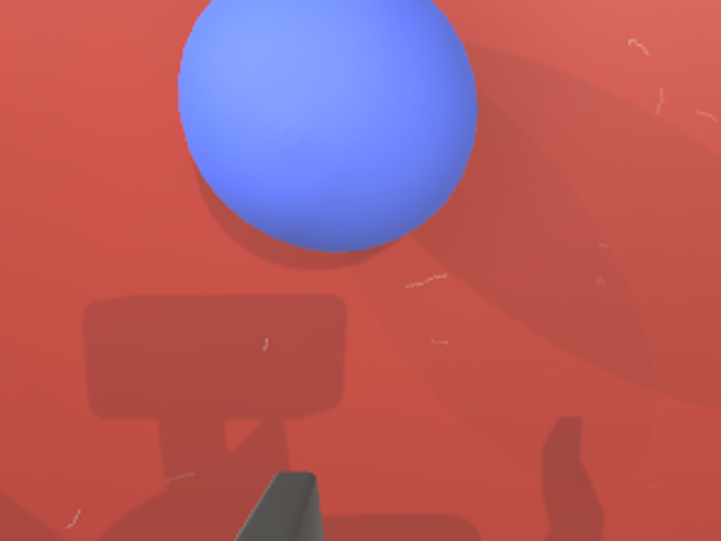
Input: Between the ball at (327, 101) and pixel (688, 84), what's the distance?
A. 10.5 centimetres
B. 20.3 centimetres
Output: A.
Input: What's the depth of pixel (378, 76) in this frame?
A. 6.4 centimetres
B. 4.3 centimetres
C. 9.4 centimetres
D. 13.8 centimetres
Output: D.
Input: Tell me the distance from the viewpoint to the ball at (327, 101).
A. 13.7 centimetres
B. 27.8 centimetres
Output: A.
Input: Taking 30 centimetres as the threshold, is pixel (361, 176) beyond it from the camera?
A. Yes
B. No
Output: B.
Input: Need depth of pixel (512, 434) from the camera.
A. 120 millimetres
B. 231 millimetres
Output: B.
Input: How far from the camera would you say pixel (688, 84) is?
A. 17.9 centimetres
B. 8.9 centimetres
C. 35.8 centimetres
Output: A.
